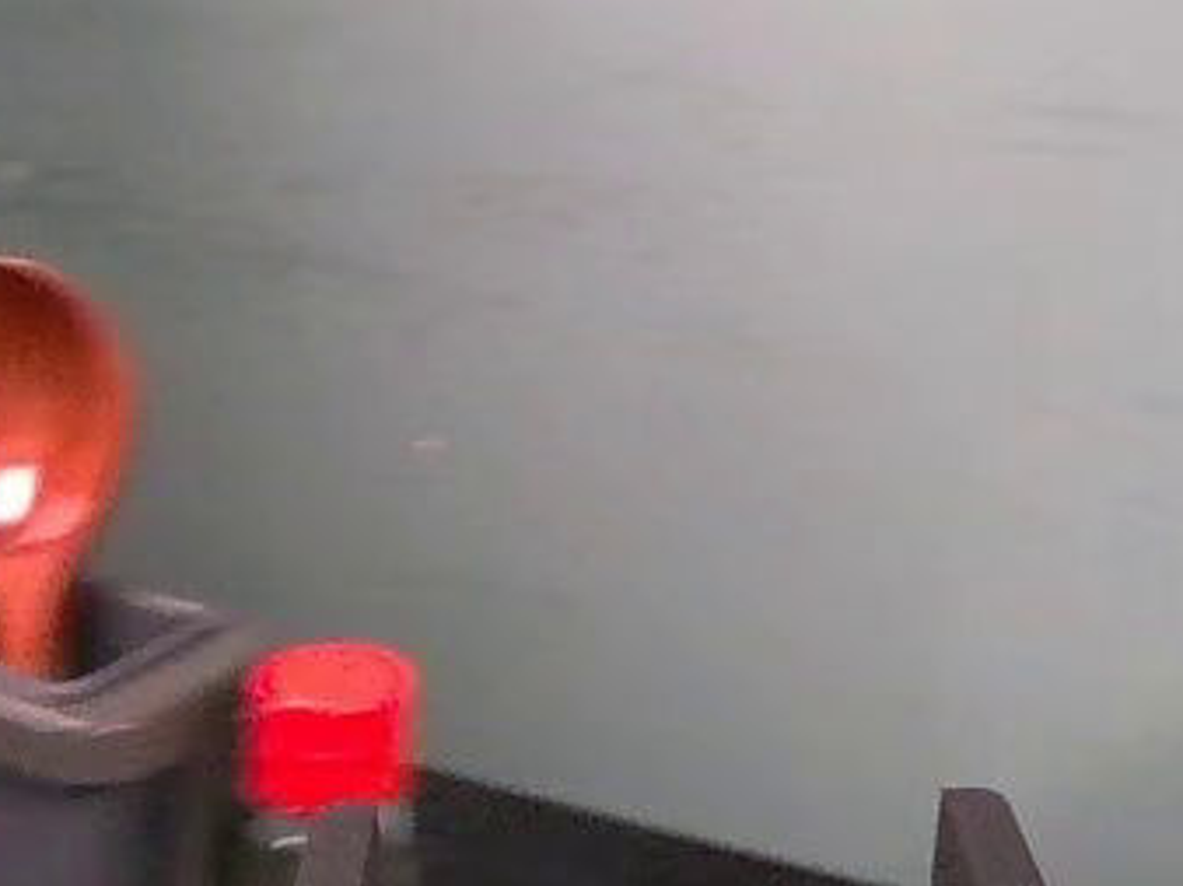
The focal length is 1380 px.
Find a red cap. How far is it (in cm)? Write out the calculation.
Position in the image: (330, 716)
Endpoints: (248, 723), (412, 730)
Span in the image = sqrt((412 - 248)^2 + (730 - 723)^2) = 164 px
Physical span ≈ 3.1 cm
Distance = focal length * physical span / span in the image = 1380 * 3.1 / 164 = 26.1 cm
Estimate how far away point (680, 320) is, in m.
0.801
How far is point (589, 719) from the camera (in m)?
0.868
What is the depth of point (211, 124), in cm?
87.6
